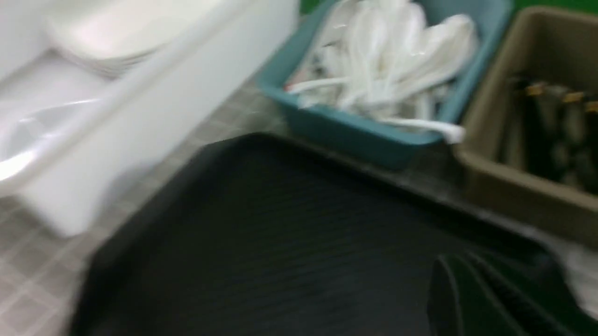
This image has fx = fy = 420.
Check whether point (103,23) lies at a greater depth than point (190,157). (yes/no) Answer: Yes
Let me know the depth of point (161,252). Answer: 17.3 inches
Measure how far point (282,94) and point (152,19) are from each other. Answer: 13.4 inches
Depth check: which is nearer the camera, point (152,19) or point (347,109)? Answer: Point (347,109)
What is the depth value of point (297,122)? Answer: 20.2 inches
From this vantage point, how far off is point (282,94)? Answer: 18.2 inches
